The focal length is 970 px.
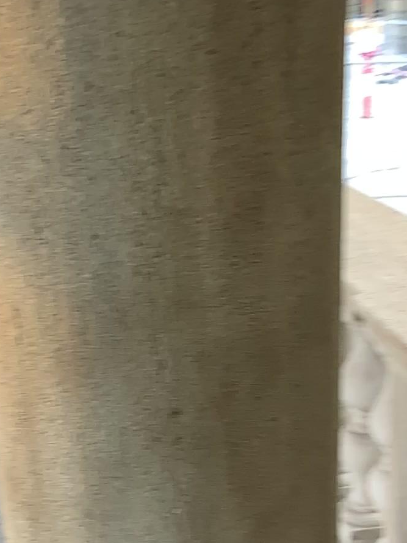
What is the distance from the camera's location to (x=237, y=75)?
0.88m

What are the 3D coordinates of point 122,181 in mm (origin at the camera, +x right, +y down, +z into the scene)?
(-72, -80, 879)

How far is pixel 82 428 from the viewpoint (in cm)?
96

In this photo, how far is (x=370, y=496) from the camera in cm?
226

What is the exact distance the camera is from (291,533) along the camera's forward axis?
104 centimetres

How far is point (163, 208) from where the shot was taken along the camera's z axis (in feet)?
2.91

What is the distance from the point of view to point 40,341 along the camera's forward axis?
946mm

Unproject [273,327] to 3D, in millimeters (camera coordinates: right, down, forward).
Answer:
(69, 56, 955)

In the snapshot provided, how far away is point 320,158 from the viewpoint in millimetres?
977

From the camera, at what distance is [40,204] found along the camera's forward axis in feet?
2.97

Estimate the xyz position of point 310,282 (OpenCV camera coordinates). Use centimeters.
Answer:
(11, 1, 100)

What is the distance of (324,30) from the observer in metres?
0.94
